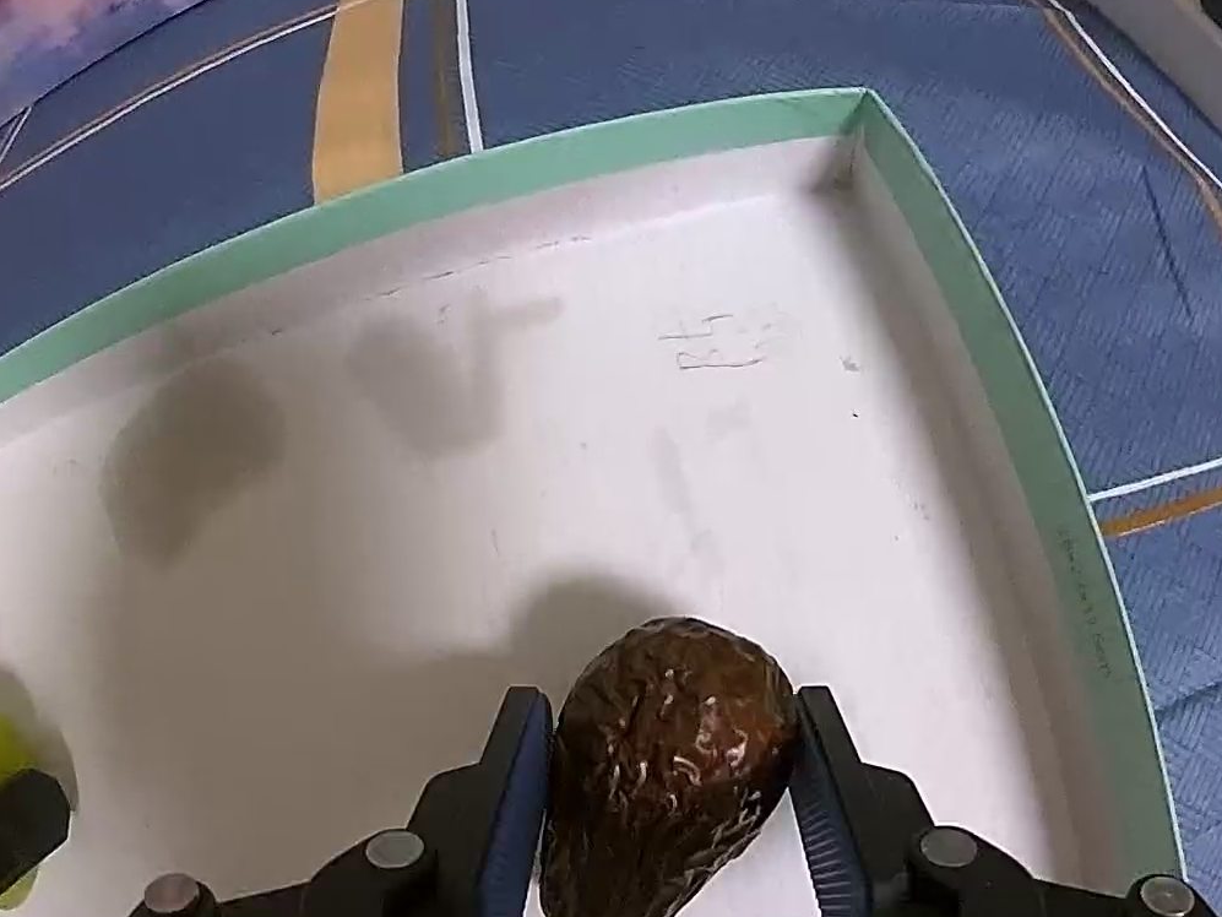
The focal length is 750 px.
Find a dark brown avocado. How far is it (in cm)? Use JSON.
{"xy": [664, 776], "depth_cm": 9.8}
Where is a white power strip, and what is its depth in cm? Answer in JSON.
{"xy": [1191, 28], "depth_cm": 16.1}
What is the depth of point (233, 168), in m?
0.18
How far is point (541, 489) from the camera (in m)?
0.15
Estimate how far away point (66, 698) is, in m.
0.14
